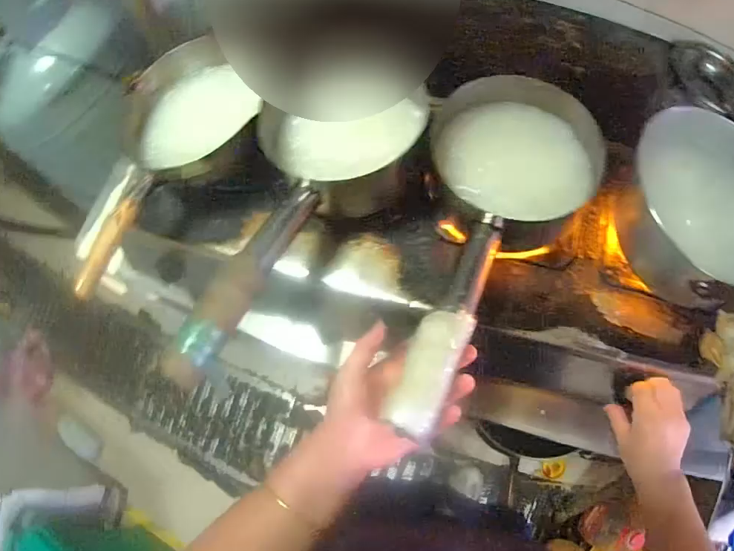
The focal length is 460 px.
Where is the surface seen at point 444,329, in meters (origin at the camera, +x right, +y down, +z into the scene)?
(0.065, 0.046, 0.383)

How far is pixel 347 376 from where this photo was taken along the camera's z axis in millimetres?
381

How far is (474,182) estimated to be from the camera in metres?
0.492

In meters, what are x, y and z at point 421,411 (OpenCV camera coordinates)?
(0.042, 0.107, 0.350)

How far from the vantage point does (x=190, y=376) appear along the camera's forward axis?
0.375m

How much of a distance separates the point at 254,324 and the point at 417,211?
362mm

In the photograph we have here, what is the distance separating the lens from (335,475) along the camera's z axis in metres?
0.369

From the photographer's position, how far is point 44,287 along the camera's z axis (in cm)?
159.2

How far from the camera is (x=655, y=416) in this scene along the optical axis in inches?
16.15

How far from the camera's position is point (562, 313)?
498 mm

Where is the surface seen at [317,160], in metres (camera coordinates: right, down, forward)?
(-0.054, -0.123, 0.483)

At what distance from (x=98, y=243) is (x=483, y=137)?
0.457 metres

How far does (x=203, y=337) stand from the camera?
1.265 ft

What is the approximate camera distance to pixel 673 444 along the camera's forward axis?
39.3 centimetres
